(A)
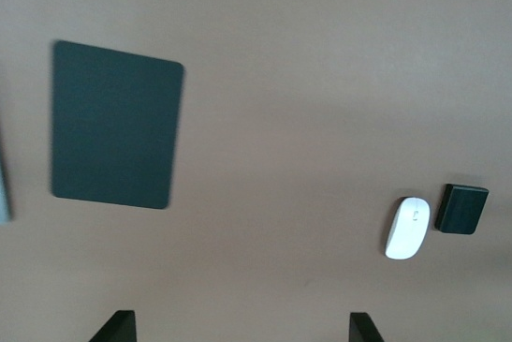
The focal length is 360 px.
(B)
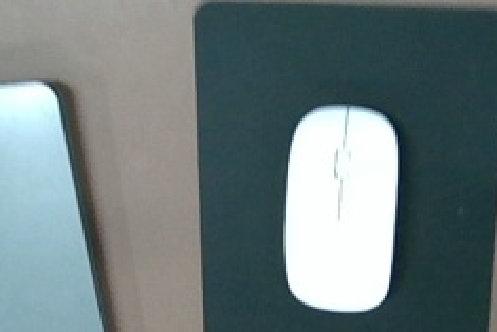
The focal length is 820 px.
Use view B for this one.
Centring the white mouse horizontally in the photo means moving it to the left.
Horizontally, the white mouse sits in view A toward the right.
